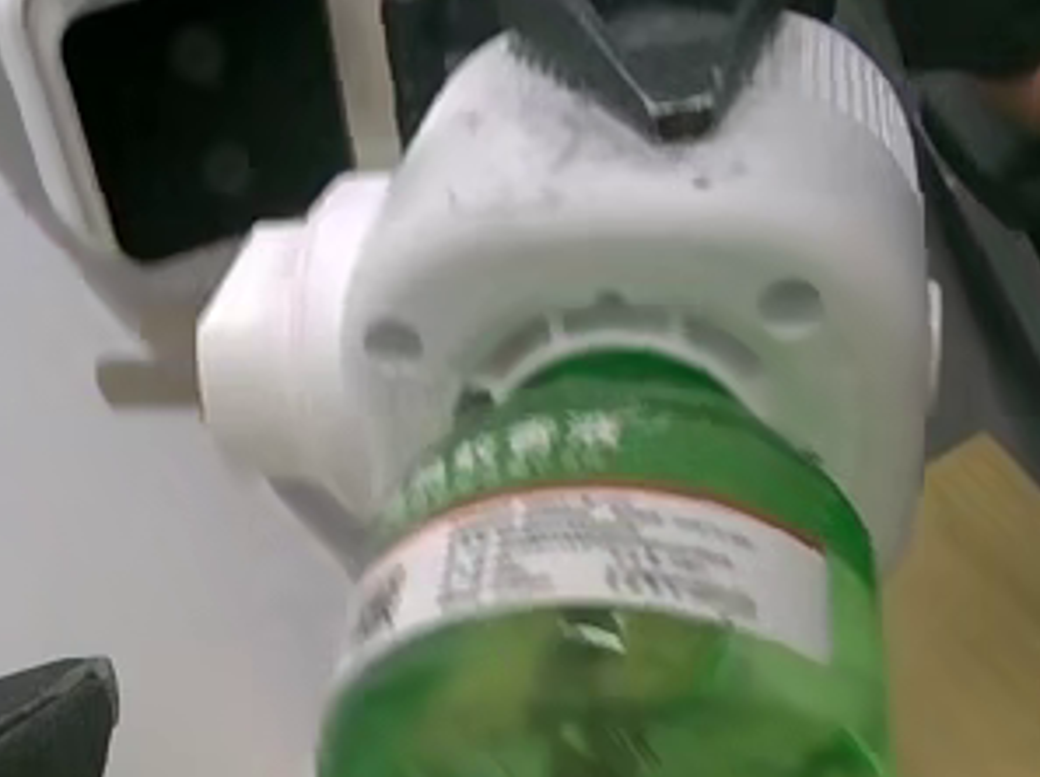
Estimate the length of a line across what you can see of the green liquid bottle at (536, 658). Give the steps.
Real span ≈ 3.7 cm
Edge pixels: (348, 658), (880, 658)
Span in pixels = 880 - 348 = 532 px
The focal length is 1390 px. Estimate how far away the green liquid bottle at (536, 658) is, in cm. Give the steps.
Distance from the camera = focal length * real span / span in pixels = 1390 * 3.7 / 532 = 9.7 cm
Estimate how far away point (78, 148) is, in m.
0.193
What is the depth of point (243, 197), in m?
0.205
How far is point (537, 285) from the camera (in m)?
0.116
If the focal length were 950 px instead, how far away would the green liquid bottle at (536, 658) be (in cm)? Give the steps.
Distance from the camera = focal length * real span / span in pixels = 950 * 3.7 / 532 = 6.6 cm
